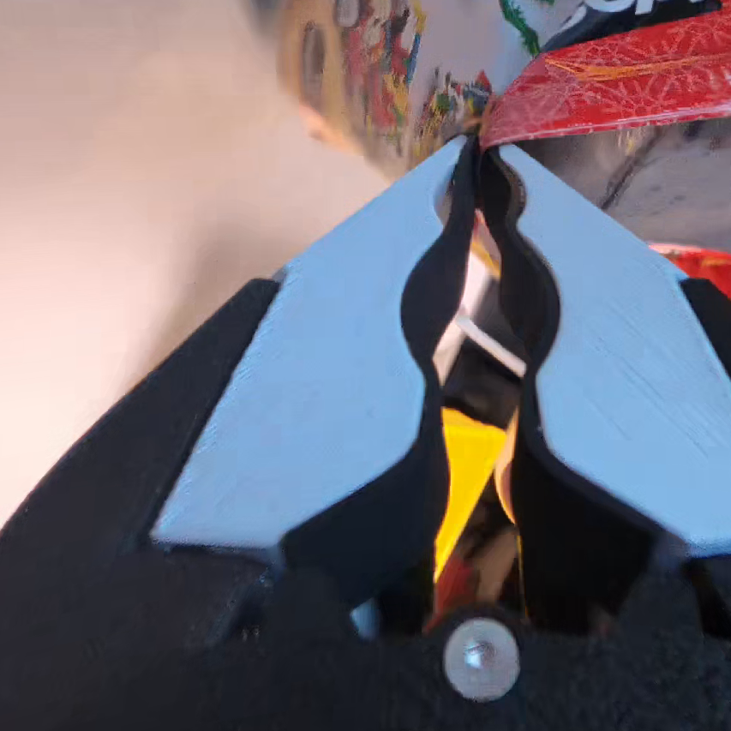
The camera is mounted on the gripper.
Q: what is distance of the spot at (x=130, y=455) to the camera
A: 3.2 in
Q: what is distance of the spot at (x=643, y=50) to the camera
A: 4.8 in
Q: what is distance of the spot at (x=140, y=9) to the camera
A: 12.3 in
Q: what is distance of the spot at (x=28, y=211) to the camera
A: 13.2 in
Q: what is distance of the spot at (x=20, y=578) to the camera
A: 2.9 in
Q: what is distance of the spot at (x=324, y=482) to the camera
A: 2.9 in
